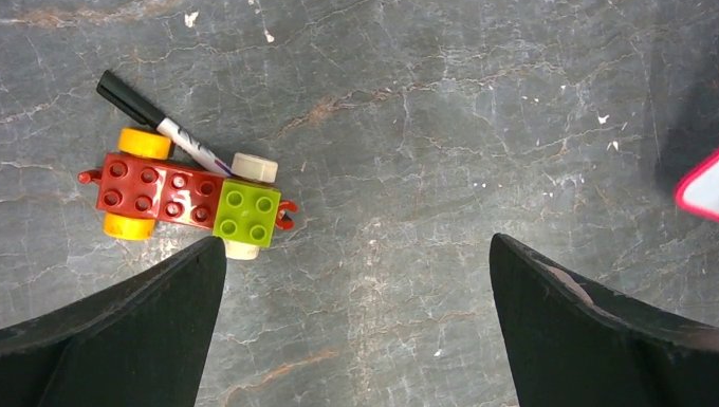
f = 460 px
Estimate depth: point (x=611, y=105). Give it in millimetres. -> about 364 millimeters
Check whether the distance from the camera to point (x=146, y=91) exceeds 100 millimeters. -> yes
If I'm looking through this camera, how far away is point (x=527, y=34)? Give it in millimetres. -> about 336 millimeters
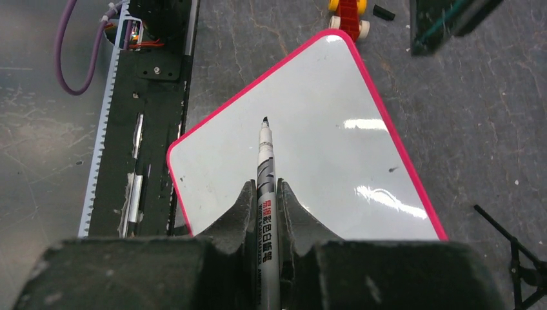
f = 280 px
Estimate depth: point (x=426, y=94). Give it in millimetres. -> about 483 millimeters
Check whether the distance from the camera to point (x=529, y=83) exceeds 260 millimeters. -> yes
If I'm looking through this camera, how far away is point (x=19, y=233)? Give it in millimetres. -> about 396 millimeters
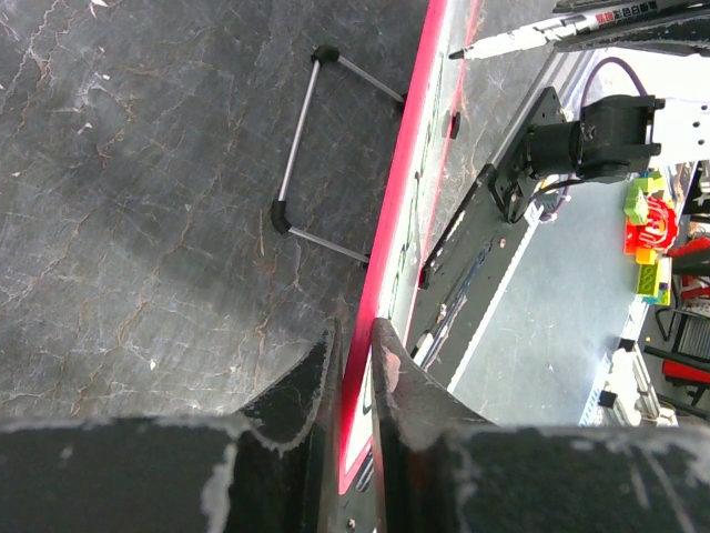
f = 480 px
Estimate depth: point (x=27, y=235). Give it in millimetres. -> about 265 millimeters
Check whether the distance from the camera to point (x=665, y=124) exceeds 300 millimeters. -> yes
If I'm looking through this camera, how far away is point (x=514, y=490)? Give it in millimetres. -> about 32 millimeters
